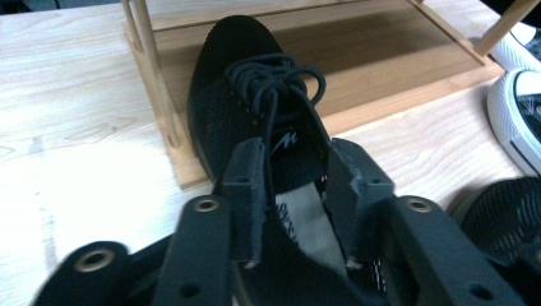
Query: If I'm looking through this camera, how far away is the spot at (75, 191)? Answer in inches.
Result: 8.9 in
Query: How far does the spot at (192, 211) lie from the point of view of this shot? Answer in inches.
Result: 2.8 in
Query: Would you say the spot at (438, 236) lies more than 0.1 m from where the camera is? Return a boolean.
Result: false
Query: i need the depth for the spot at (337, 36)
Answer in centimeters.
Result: 38.8 cm
